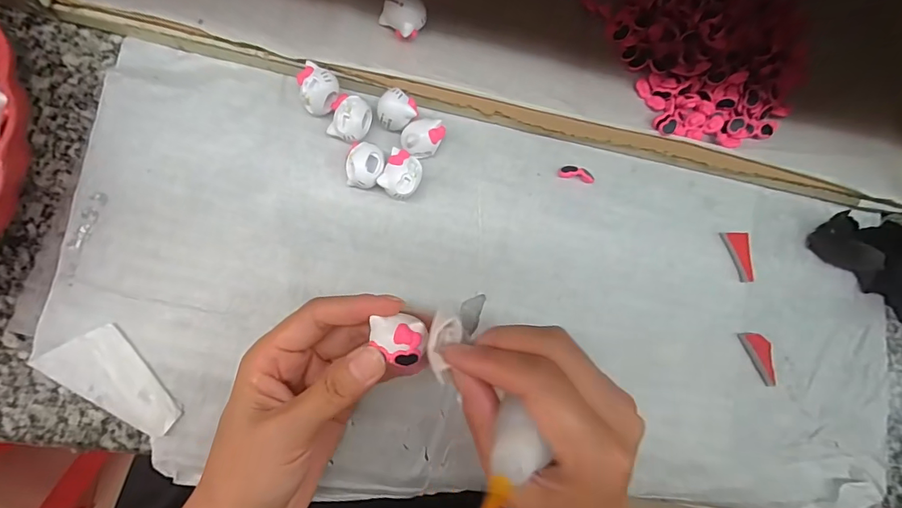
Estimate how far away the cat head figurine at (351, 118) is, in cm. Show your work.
Edge pixels: (357, 95), (345, 141)
Physical span: about 2.7 cm
Span in pixels = sqrt((357 - 345)^2 + (141 - 95)^2) = 48 px
Focal length: about 450 px
Distance from the camera = focal length * physical span / span in pixels = 450 * 2.7 / 48 = 25.3 cm
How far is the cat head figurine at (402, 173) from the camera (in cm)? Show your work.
Edge pixels: (410, 154), (390, 195)
Physical span: about 2.7 cm
Span in pixels = sqrt((410 - 390)^2 + (195 - 154)^2) = 46 px
Distance from the camera = focal length * physical span / span in pixels = 450 * 2.7 / 46 = 26.4 cm
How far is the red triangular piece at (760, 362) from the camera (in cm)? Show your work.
Edge pixels: (745, 332), (775, 386)
Physical span: about 4.0 cm
Span in pixels = sqrt((775 - 745)^2 + (386 - 332)^2) = 62 px
Distance from the camera = focal length * physical span / span in pixels = 450 * 4.0 / 62 = 29.0 cm
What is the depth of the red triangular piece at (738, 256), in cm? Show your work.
Edge pixels: (736, 232), (742, 282)
Physical span: about 3.3 cm
Span in pixels = sqrt((742 - 736)^2 + (282 - 232)^2) = 50 px
Distance from the camera = focal length * physical span / span in pixels = 450 * 3.3 / 50 = 29.7 cm
